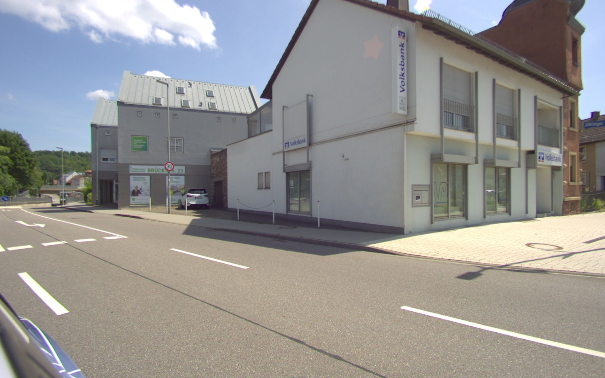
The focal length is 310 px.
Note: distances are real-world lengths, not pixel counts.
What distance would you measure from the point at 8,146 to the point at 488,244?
101m

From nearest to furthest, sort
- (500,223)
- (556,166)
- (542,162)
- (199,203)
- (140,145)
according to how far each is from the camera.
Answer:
(500,223) < (542,162) < (556,166) < (199,203) < (140,145)

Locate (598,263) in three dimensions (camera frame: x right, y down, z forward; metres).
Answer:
(5.81, 1.42, 6.07)

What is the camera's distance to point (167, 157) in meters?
27.0

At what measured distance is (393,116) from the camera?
32.5 ft

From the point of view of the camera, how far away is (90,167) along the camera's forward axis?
111 feet

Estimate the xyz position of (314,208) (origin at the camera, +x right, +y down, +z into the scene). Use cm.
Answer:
(73, 85, 1340)

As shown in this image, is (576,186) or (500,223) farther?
(576,186)

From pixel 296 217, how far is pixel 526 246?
29.3 feet

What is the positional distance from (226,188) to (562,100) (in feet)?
69.6

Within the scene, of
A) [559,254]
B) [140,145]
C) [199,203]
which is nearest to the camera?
[559,254]

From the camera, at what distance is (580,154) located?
17259 mm

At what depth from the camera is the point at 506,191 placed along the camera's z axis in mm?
13423

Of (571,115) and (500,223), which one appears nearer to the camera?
(500,223)

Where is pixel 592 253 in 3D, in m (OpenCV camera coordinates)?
(6.51, 1.40, 6.94)

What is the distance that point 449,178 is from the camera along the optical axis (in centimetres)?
1168

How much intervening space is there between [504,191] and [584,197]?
8202mm

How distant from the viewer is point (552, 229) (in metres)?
10.7

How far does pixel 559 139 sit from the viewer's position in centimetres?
1565

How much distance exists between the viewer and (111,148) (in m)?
34.6

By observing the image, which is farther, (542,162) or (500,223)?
(542,162)

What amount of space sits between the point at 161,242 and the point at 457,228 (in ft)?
32.0

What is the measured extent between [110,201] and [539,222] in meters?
45.1
